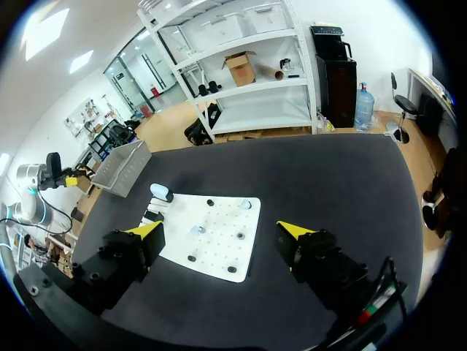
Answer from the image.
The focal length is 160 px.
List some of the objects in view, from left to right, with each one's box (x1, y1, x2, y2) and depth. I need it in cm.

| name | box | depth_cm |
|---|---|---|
| gray plastic crate | [91, 141, 151, 197] | 45.1 |
| white pegboard | [147, 194, 260, 282] | 26.8 |
| black backpack | [184, 104, 220, 146] | 179.3 |
| white metal shelf | [194, 77, 308, 104] | 109.8 |
| white metal shelf | [212, 101, 312, 135] | 163.1 |
| cardboard box | [222, 51, 256, 86] | 102.7 |
| brown cardboard tube | [257, 64, 284, 80] | 104.1 |

